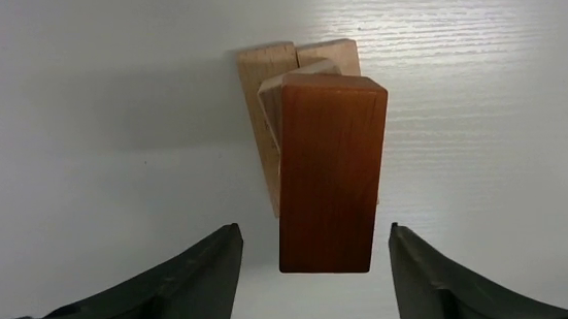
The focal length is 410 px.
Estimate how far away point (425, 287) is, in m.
0.094
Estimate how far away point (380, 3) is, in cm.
17.1
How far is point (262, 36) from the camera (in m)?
0.171
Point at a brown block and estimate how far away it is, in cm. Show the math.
Pixel: (333, 114)
Edge pixels: (280, 173), (378, 175)
Span in the image = √((378 - 280)² + (175 - 173)²) = 98 px
Actual span ≈ 2.9 cm
Depth = focal length × actual span / span in the image = 410 × 2.9 / 98 = 12.1 cm
